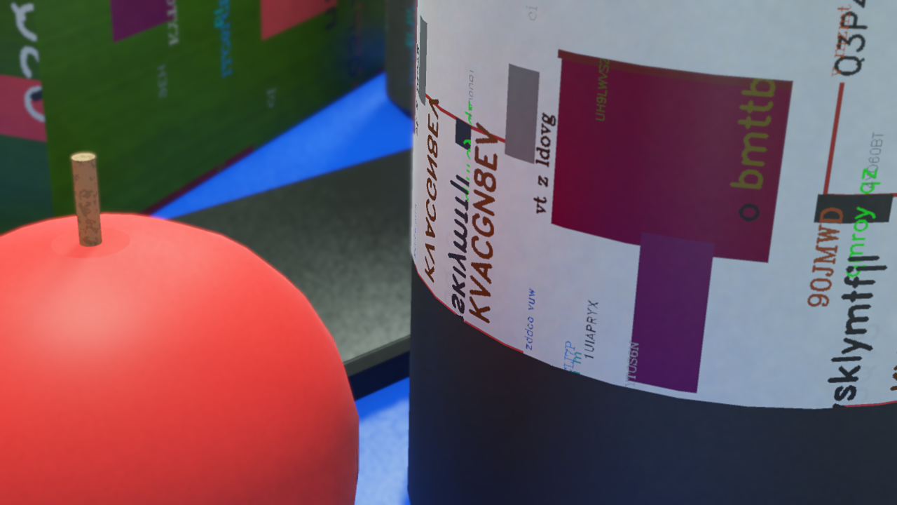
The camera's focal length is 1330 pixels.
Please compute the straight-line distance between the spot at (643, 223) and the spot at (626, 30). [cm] 2.1
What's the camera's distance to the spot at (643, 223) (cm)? 14.5
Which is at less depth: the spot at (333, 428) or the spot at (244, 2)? spot at (333, 428)
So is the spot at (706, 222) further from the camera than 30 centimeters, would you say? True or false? False.
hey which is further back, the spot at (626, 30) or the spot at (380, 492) spot at (380, 492)
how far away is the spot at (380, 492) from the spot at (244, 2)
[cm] 15.9
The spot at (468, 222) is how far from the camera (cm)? 16.2
